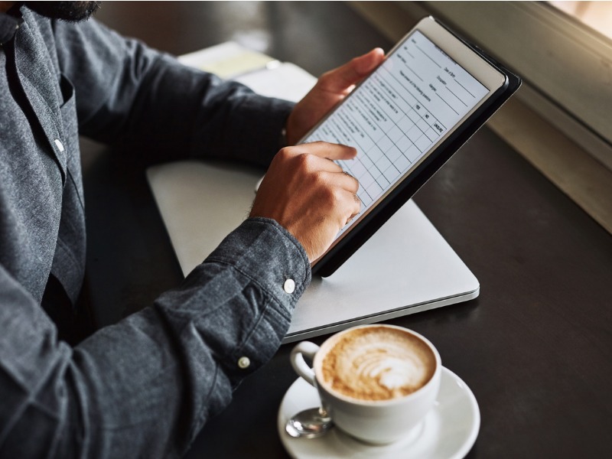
how long is the tablet case
23.3 cm
Is the tablet farther from the camera than the coffee cup located at (373, 379), or is it the other way around?
the tablet
What width must the gripper clear to close on the coffee cup located at (373, 379)?
10.4 cm
how long is the tablet actually, not in the image
23.7 cm
